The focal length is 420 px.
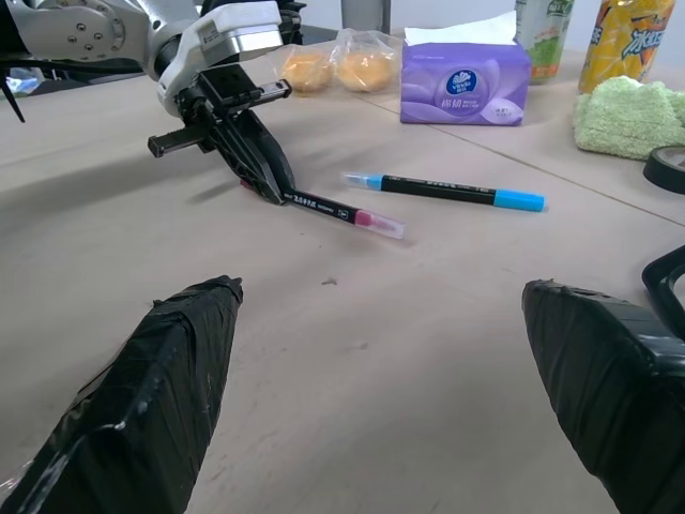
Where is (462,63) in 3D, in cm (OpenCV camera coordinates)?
(11.0, -17.0, 37.3)

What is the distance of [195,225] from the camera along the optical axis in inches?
11.28

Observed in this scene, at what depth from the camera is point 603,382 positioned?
68mm

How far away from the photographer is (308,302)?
222 mm

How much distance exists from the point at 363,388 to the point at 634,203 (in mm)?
241

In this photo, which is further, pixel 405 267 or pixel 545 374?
pixel 405 267

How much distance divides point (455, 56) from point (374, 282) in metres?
0.257

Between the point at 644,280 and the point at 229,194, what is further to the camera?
the point at 229,194

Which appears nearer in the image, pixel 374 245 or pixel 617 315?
pixel 617 315

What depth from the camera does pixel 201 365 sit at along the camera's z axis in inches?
2.93

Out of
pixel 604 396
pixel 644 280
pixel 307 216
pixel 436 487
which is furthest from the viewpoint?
pixel 307 216

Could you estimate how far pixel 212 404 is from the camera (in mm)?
80

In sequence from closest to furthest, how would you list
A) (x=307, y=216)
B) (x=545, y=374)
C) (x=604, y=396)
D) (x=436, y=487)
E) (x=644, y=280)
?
(x=604, y=396), (x=545, y=374), (x=436, y=487), (x=644, y=280), (x=307, y=216)

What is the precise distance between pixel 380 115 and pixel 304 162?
128 mm

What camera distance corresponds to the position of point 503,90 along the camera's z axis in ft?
1.237

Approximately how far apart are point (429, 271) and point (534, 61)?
36.4 centimetres

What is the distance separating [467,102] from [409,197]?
146 millimetres

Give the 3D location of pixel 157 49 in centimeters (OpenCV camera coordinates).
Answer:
(-13.3, -15.1, 30.6)

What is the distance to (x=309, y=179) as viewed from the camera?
0.330m

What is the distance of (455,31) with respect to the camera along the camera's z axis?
417mm

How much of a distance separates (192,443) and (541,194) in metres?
0.297

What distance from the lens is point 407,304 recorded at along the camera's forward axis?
0.714ft

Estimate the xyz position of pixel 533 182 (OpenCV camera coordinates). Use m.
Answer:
(0.146, -0.055, 0.316)
